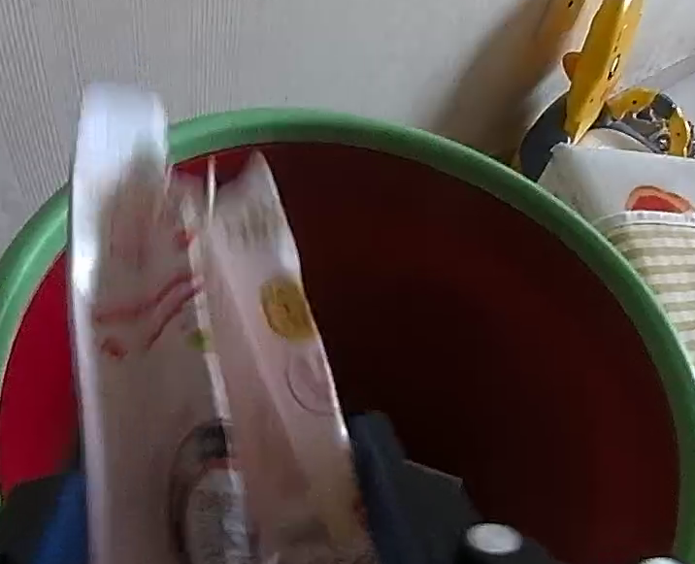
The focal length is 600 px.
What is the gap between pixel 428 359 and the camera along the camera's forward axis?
11.58 inches

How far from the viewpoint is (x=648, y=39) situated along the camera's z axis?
3.195ft

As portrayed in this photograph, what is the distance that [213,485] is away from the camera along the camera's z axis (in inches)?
3.58

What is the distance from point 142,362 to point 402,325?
206 mm

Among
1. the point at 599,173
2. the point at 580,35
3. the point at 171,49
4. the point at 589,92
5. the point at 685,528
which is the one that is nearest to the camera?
the point at 685,528

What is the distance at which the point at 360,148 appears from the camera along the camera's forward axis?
0.779ft

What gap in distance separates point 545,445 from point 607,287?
0.254 feet

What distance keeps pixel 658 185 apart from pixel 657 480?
0.183 meters

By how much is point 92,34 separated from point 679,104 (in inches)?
56.35

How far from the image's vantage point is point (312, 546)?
0.307 feet

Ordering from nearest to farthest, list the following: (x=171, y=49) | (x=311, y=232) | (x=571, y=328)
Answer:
(x=571, y=328) < (x=311, y=232) < (x=171, y=49)

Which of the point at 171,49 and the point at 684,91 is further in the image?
the point at 684,91

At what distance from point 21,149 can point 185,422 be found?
0.320m

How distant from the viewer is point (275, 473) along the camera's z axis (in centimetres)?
9.7

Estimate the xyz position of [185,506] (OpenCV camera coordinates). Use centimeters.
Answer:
(-2.5, 3.7, 9.0)

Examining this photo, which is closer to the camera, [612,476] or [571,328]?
[612,476]

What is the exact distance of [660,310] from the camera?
0.206 meters

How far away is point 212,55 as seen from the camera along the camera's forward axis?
0.385 meters

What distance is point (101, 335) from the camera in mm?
97

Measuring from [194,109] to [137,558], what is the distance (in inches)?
14.84

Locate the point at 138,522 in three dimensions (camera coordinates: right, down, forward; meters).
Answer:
(-0.034, 0.041, 0.090)

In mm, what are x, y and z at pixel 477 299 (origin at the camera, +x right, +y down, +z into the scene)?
(59, 8, 267)

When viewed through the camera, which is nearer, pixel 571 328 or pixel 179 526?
pixel 179 526
